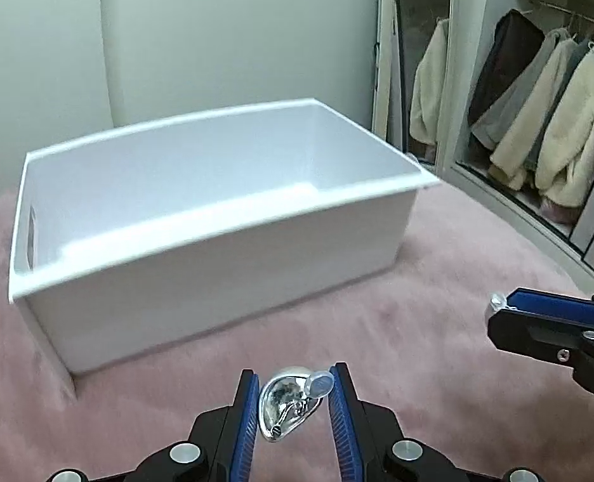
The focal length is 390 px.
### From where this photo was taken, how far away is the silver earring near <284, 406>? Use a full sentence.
The estimated depth of the silver earring near <284, 406> from the camera is 11.0 centimetres.

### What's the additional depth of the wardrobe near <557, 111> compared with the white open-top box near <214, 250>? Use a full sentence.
The additional distance from the camera to the wardrobe near <557, 111>, beyond the white open-top box near <214, 250>, is 99.1 centimetres.

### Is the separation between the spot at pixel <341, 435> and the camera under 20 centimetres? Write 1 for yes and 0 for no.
1

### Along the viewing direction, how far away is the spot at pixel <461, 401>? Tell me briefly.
The depth of the spot at pixel <461, 401> is 22.7 centimetres.

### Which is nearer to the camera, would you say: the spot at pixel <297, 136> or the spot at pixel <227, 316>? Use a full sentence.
Checking the spot at pixel <297, 136> against the spot at pixel <227, 316>, the one with less depth is the spot at pixel <227, 316>.

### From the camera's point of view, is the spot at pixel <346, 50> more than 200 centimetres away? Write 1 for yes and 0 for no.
0

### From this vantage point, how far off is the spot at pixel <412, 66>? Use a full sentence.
The z-distance from the camera to the spot at pixel <412, 66> is 190.5 centimetres.

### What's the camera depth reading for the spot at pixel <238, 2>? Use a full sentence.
In this image, the depth of the spot at pixel <238, 2> is roughly 95.0 centimetres.

